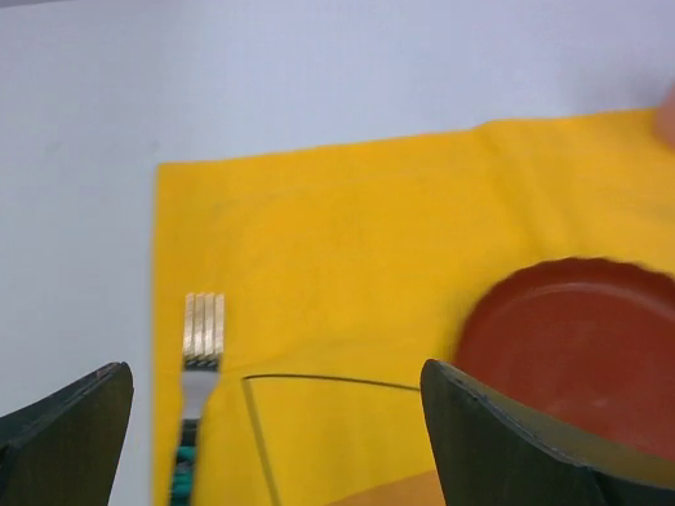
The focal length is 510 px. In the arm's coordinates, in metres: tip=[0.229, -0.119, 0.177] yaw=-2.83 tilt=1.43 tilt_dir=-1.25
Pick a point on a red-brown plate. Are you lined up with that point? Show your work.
Red-brown plate: pixel (572, 336)
Going straight down, the gripper lands at: (287, 493)
Offset right in the image ≈ 0.178 m
Offset up in the image ≈ 0.090 m
Image right, in the arm's axes = (cos(yaw), sin(yaw)) = (cos(-2.83), sin(-2.83)) = (-0.952, -0.307)
Image up, in the arm's axes = (-sin(yaw), cos(yaw)) = (0.307, -0.952)
Move = offset right × image right + offset up × image up = 0.178 × (-0.952, -0.307) + 0.090 × (0.307, -0.952) = (-0.142, -0.140) m
Target = tip + move = (0.229, -0.119) + (-0.142, -0.140) = (0.087, -0.259) m
Length of the move = √((-0.142)² + (-0.140)²) = 0.199 m
Lined up (within 0.02 m)? 0.199 ≥ 0.02, so no
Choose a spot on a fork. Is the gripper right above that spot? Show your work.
Fork: pixel (205, 306)
Going straight down, the gripper lands at: (287, 493)
Offset right in the image ≈ -0.055 m
Offset up in the image ≈ 0.124 m
Image right, in the arm's axes = (cos(yaw), sin(yaw)) = (cos(-2.83), sin(-2.83)) = (-0.952, -0.307)
Image up, in the arm's axes = (-sin(yaw), cos(yaw)) = (0.307, -0.952)
Move = offset right × image right + offset up × image up = -0.055 × (-0.952, -0.307) + 0.124 × (0.307, -0.952) = (0.090, -0.101) m
Target = tip + move = (0.229, -0.119) + (0.090, -0.101) = (0.319, -0.220) m
Length of the move = √(0.090² + (-0.101)²) = 0.135 m
Lined up (within 0.02 m)? 0.135 ≥ 0.02, so no
